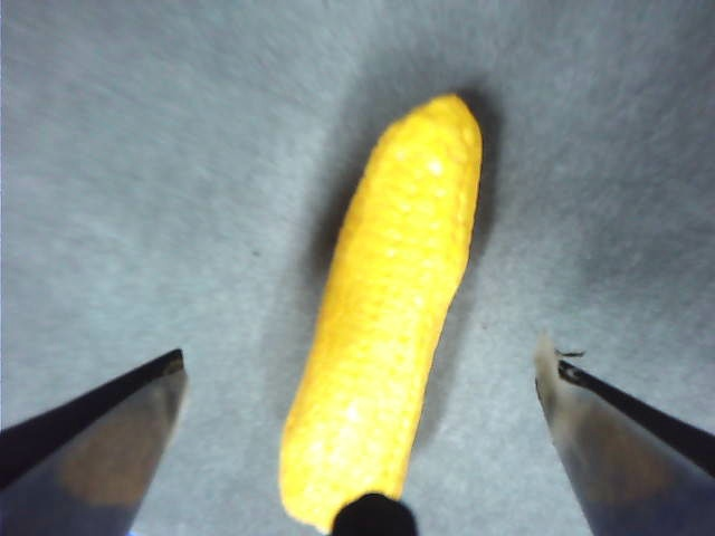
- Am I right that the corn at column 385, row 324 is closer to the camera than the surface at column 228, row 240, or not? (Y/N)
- Y
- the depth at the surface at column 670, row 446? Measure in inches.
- Around 3.4 in
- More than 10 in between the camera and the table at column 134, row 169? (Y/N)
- N
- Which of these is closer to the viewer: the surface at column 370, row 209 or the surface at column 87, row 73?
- The surface at column 370, row 209
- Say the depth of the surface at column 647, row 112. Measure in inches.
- Around 5.9 in
